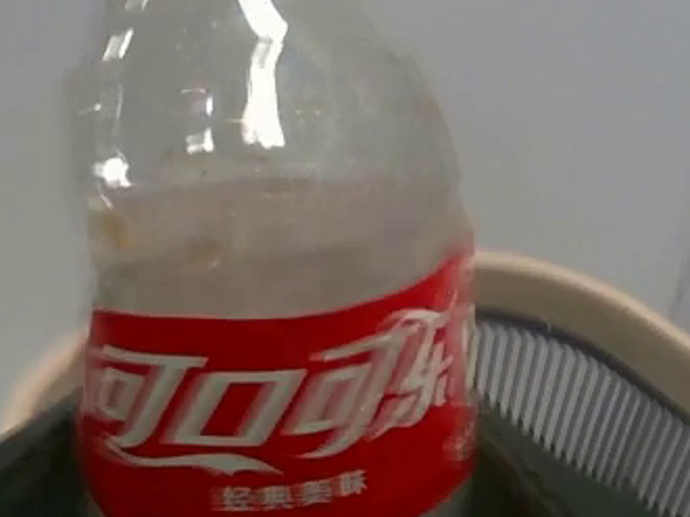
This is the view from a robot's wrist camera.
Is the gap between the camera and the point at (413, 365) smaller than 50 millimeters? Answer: no
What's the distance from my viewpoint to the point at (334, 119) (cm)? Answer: I'd estimate 11.1 centimeters.
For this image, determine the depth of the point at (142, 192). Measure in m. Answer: It's roughly 0.108 meters from the lens.
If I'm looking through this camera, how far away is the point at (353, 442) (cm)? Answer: Its depth is about 10.7 centimeters.
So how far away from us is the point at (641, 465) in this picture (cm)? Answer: The camera is 32.9 centimeters from the point at (641, 465).
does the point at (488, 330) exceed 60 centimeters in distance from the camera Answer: no
